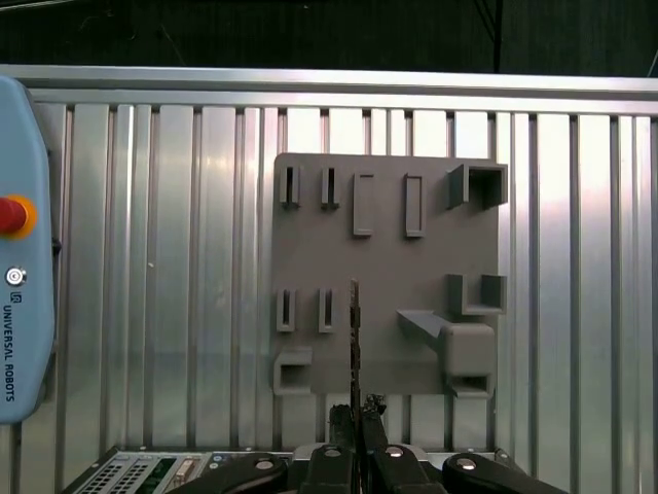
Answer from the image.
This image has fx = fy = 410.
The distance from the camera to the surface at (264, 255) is 37.5 cm.
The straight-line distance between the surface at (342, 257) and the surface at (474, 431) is 20.2 cm.
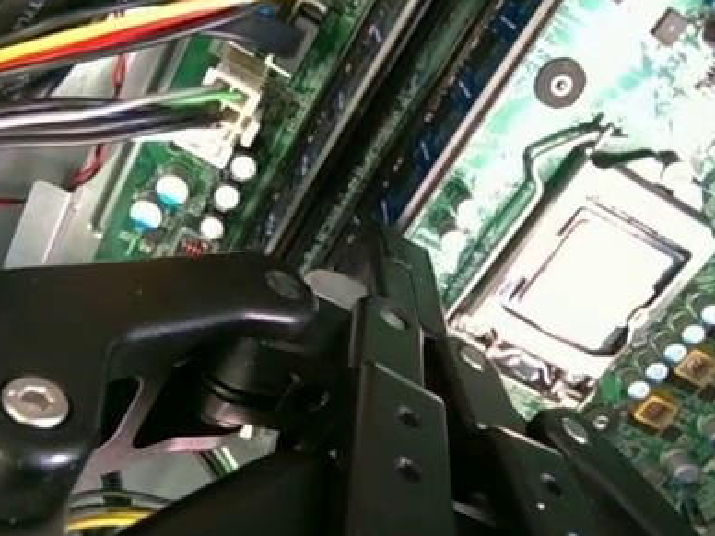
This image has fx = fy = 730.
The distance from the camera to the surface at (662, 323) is 20.2 cm.
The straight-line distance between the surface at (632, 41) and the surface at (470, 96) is 3.9 cm.
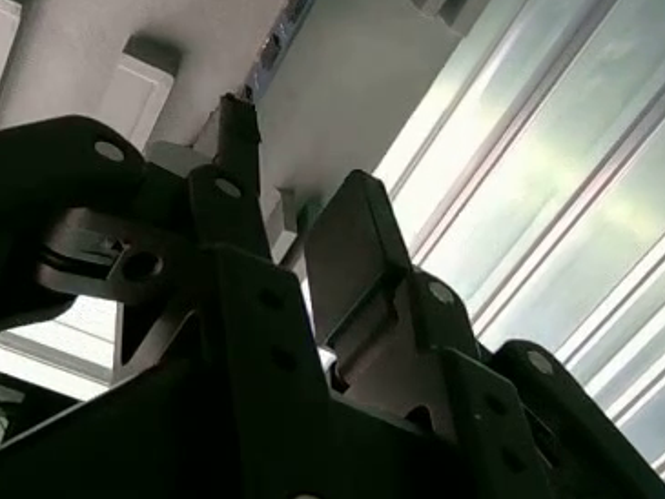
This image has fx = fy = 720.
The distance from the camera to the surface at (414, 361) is 11.1 cm.
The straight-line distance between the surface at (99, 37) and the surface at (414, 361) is 15.1 cm.
